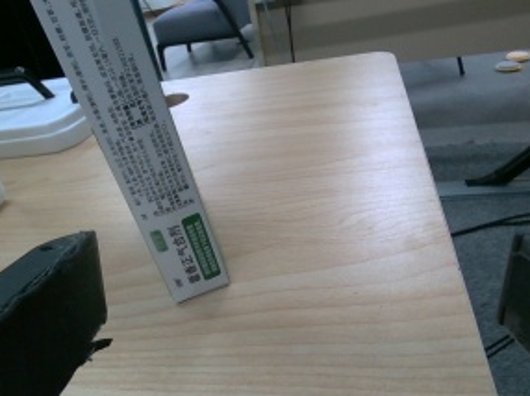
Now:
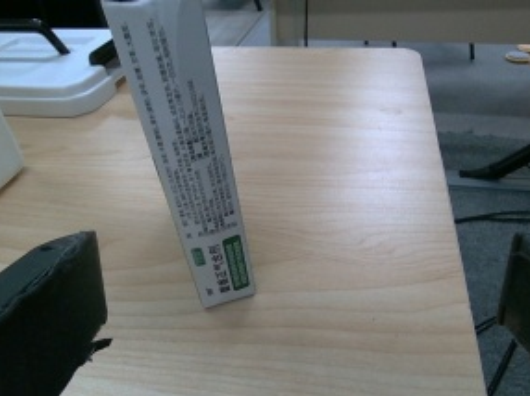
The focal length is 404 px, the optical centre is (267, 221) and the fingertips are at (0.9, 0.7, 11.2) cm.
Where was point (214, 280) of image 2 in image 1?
[180, 268]
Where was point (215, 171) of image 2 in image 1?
[160, 139]
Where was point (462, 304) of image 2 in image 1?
[452, 266]
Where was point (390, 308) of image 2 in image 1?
[373, 279]
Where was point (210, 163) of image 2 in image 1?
[152, 131]
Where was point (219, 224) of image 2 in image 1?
[174, 201]
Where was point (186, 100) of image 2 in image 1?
[114, 60]
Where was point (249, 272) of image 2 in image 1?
[218, 259]
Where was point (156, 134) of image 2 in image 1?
[90, 101]
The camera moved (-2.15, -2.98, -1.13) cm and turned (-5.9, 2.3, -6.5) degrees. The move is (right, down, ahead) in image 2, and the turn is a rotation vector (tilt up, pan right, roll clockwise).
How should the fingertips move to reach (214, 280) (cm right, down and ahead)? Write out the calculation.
Same point in image 1: (180, 268)
Lens distortion: small
With the camera's turn undone = (180, 268) rotated by (5.9, -2.3, 6.5) degrees = (161, 215)
Disparity in y = 215 - 280 = -65 px
Pixels from centre = 215 - 221 = -6 px
Depth = (focal length · move down - pixels from centre · move ahead) / disparity = (404 · (-2.98) - (-6) · (-1.13)) / (-65) = (-1203.92 - 6.78) / (-65) = -1210.7 / (-65) = 18.6 cm
Right of the camera = (x - centre x) · depth / focal length = (214 - 267) · 18.6 / 404 = -2.4 cm
Down from the camera = (y - centre y) · depth / focal length = (280 - 221) · 18.6 / 404 = 2.7 cm
Offset = (right, down, depth) - fingertips = (-2.4, 2.7, 18.6) - (0.9, 0.7, 11.2) = (-3.3, 2.0, 7.4) cm
Between the fingers? no
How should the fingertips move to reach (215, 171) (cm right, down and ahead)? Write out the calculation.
Same point in image 1: (160, 139)
Lens distortion: small
With the camera's turn undone = (160, 139) rotated by (5.9, -2.3, 6.5) degrees = (152, 80)
Disparity in y = 80 - 171 = -91 px
Pixels from centre = 80 - 221 = -141 px
Depth = (focal length · move down - pixels from centre · move ahead) / disparity = (404 · (-2.98) - (-141) · (-1.13)) / (-91) = (-1203.92 - 159.33) / (-91) = -1363.25 / (-91) = 15.0 cm
Right of the camera = (x - centre x) · depth / focal length = (215 - 267) · 15.0 / 404 = -1.9 cm
Down from the camera = (y - centre y) · depth / focal length = (171 - 221) · 15.0 / 404 = -1.9 cm
Offset = (right, down, depth) - fingertips = (-1.9, -1.9, 15.0) - (0.9, 0.7, 11.2) = (-2.8, -2.6, 3.8) cm
Between the fingers? no
